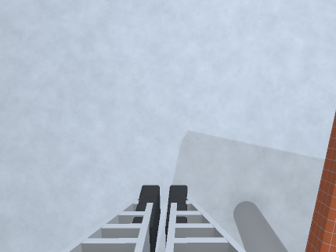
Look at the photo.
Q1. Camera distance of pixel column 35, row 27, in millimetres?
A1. 1149 mm.

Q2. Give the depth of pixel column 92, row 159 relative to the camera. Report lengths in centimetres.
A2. 112.9 cm.

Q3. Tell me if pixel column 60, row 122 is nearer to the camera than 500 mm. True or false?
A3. False.

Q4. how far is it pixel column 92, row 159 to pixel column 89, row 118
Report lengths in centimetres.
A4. 14.2 cm.

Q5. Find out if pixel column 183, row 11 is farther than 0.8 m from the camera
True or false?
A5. True.

